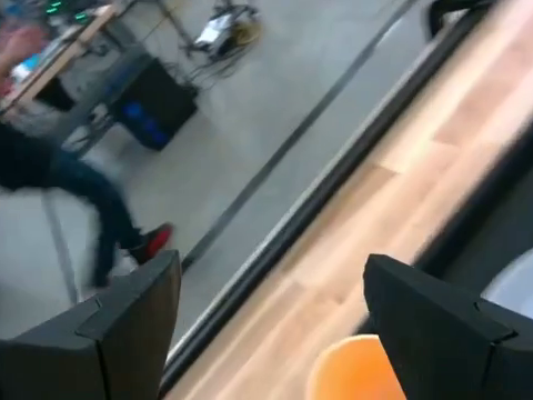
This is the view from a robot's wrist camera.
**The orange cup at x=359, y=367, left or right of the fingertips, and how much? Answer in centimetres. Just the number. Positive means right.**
+7.9

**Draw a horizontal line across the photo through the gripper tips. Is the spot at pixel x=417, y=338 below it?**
yes

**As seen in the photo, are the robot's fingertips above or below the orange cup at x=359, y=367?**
above

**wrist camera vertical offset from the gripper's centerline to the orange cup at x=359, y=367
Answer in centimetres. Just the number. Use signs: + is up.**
-15.2

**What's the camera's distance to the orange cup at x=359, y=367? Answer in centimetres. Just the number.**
26.9

